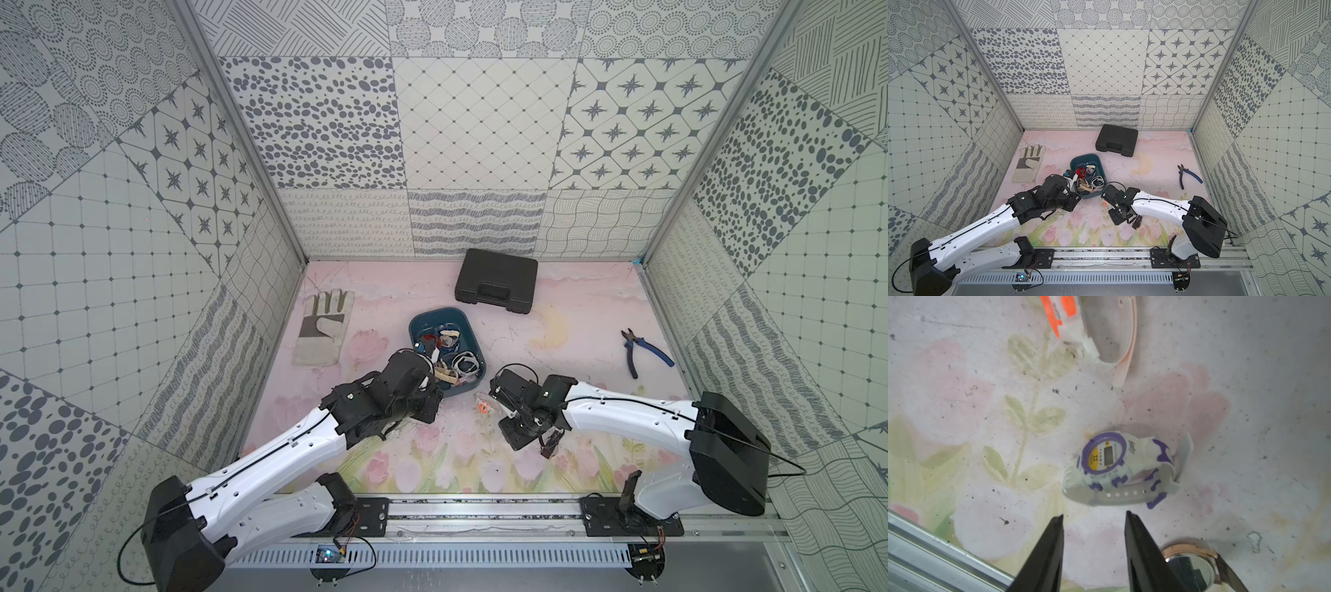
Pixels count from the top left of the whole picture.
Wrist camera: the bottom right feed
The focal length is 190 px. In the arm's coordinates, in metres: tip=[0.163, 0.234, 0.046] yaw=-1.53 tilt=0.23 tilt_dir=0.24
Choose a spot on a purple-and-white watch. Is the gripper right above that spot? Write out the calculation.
Purple-and-white watch: at (1104, 456)
Going straight down, the gripper lands at: (1095, 483)
Error right in the picture: about 0.004 m
Error up in the picture: about 0.027 m
Picture right, in the arm's axes = (cos(yaw), sin(yaw)) = (cos(-1.53), sin(-1.53)) = (0.041, -0.999)
Picture up, in the arm's axes = (-sin(yaw), cos(yaw)) = (0.999, 0.041)
Move = error right * picture right + error up * picture up = 0.004 * (0.041, -0.999) + 0.027 * (0.999, 0.041) = (0.027, -0.003) m
Goal = tip + move = (0.163, 0.234) + (0.027, -0.003) = (0.190, 0.231) m
Length of the move = sqrt(0.027^2 + (-0.003)^2) = 0.027 m
Lined up (within 0.02 m)? 0.027 >= 0.02, so no
